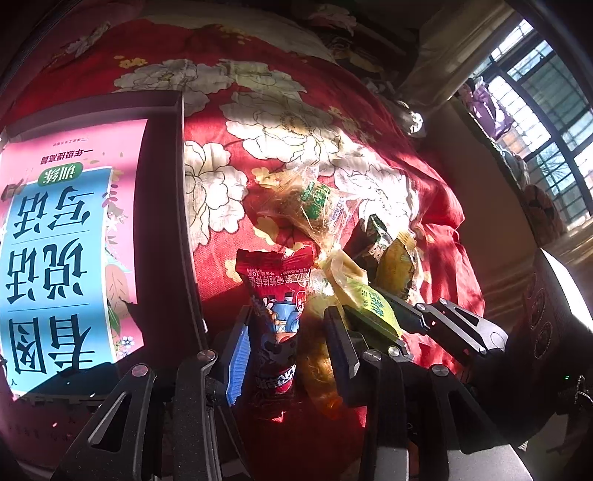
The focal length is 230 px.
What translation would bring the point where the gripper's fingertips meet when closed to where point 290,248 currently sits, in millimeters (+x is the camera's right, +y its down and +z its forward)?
(-1, -39, 42)

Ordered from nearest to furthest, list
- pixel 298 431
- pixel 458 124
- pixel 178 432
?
pixel 178 432
pixel 298 431
pixel 458 124

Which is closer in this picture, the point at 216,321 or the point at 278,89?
the point at 216,321

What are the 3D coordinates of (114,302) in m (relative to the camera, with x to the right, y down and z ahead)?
(-0.107, 0.029, 0.106)

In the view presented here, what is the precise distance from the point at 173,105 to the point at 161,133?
0.118 feet

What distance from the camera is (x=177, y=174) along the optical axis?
0.14 metres

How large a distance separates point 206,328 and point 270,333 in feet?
0.11

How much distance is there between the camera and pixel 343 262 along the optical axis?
147mm

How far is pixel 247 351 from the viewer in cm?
9.7

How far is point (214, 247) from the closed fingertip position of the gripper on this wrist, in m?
0.07

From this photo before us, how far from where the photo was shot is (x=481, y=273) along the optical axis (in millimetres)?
1142

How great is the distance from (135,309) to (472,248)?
5.633ft

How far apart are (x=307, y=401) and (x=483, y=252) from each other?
1612 millimetres

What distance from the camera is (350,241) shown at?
0.660 ft

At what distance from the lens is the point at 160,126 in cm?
16.0

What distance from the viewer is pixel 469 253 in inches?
48.23

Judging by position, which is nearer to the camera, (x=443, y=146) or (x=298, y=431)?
(x=298, y=431)

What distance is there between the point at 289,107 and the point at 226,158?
13.7 cm

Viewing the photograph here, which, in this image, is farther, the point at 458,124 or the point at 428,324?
the point at 458,124

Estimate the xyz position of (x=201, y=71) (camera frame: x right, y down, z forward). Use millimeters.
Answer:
(-124, -249, 222)

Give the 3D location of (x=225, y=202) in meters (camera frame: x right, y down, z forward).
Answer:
(-0.050, -0.038, 0.165)

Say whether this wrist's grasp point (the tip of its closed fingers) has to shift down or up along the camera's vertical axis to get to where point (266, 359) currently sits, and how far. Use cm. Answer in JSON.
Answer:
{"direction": "down", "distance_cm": 1.8}

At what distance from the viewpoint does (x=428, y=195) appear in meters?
0.28

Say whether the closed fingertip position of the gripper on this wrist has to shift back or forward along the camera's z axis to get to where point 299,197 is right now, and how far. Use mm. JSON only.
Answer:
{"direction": "forward", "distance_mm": 34}

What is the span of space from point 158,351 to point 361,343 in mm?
112

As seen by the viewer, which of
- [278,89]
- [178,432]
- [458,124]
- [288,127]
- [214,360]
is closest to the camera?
[178,432]

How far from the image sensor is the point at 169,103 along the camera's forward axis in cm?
16.1
